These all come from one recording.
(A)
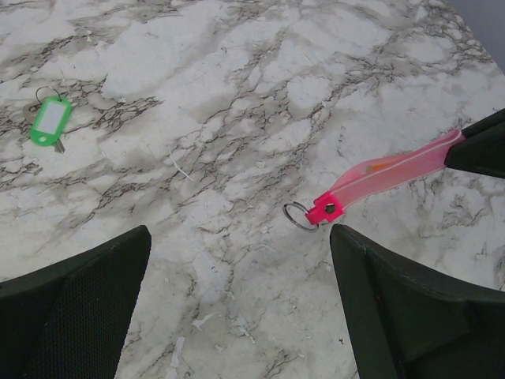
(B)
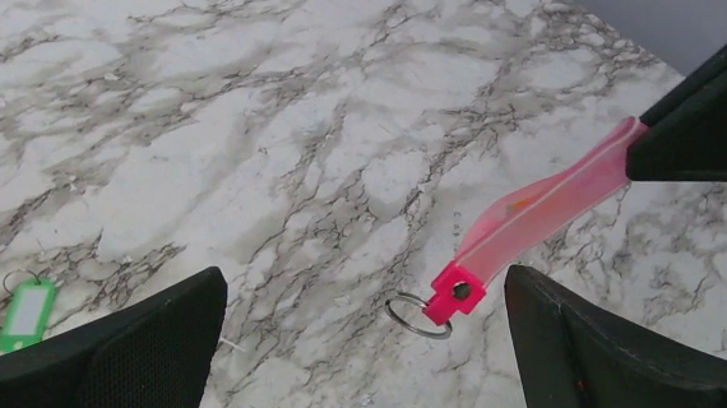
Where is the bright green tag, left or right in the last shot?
Left.

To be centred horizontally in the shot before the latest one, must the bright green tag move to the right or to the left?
Right.

